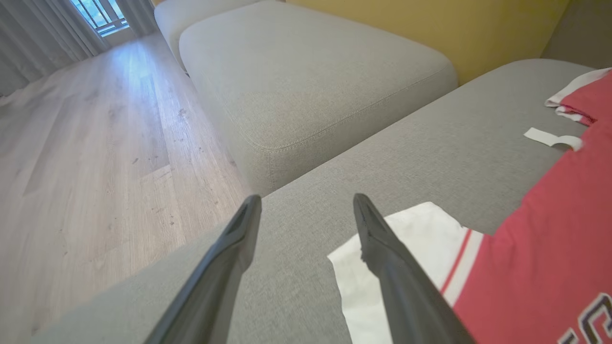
> distance from the spot at column 263, row 290 to the spot at column 225, row 128, in millimetres? Digits only.
436
> Which one is less deep in the scene, the spot at column 225, row 128 or the spot at column 123, row 156?
spot at column 225, row 128
> Is the spot at column 172, row 81 farther from the camera than the spot at column 70, row 68, or is it the other way around?
spot at column 70, row 68
> Please report the distance between the lens and the spot at column 66, row 181. (in millimetres) Digits only.
1050
> the depth at the spot at column 561, row 69, in millimetres? Digits only.
405
